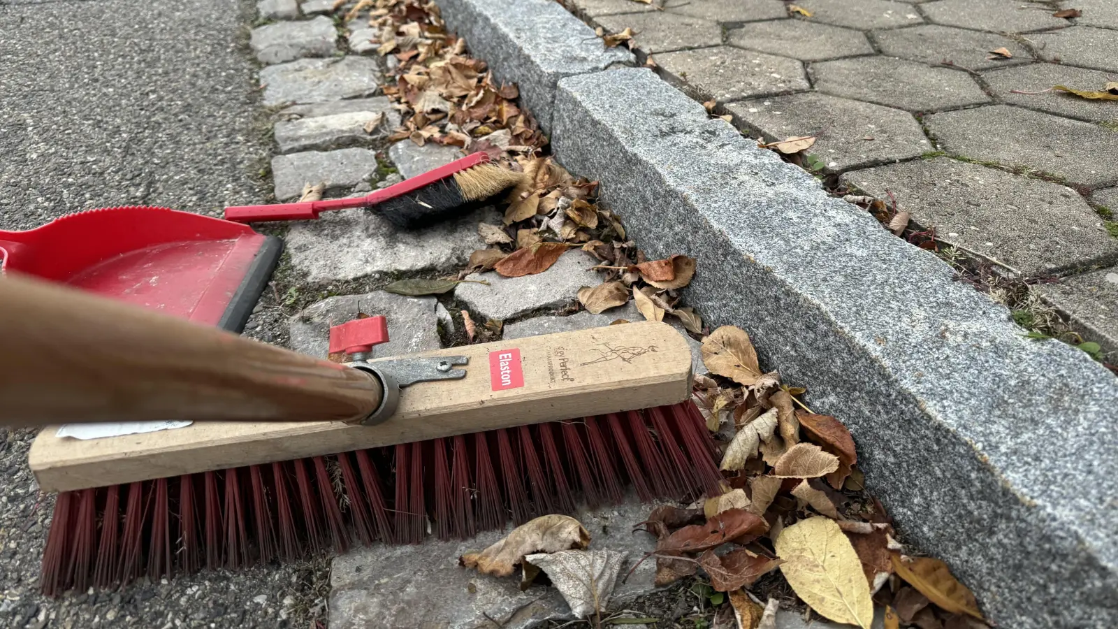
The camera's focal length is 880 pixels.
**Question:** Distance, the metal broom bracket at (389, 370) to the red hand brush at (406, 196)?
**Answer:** 0.267 m

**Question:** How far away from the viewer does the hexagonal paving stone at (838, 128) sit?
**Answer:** 0.763 m

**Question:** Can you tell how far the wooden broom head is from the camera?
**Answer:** 0.542 m

